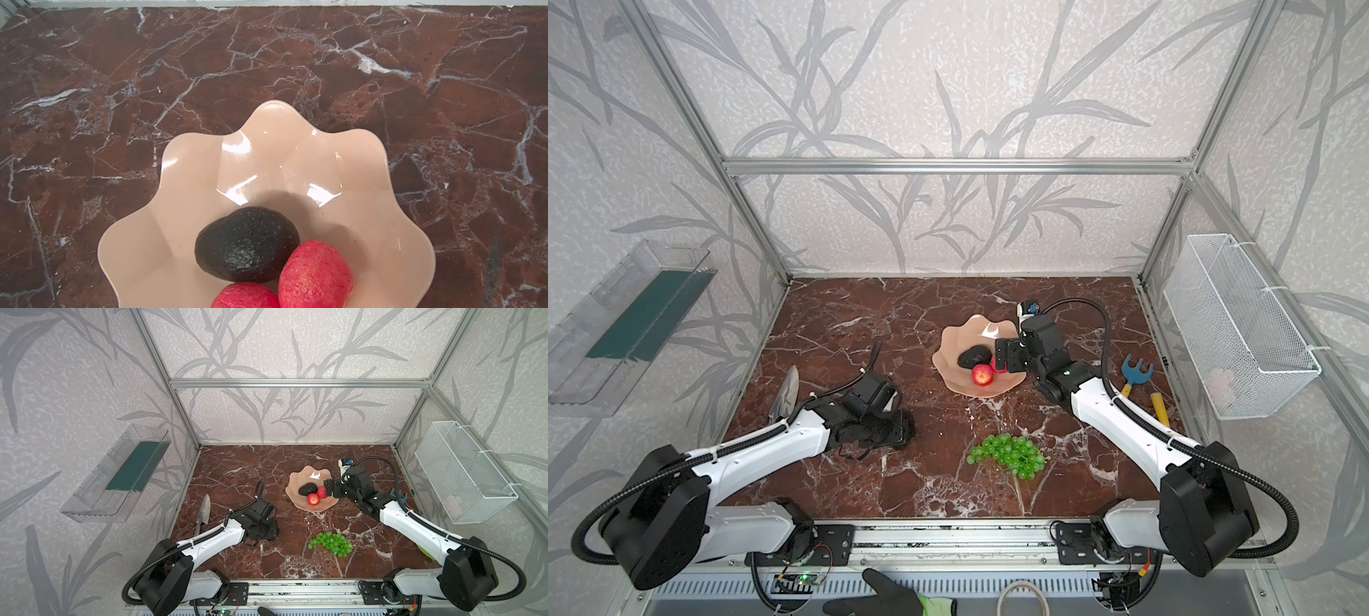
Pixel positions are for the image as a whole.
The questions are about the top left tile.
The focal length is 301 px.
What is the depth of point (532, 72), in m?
0.325
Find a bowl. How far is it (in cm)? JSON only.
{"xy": [342, 185], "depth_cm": 27.4}
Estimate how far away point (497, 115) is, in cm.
31.1
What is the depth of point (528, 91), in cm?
31.6
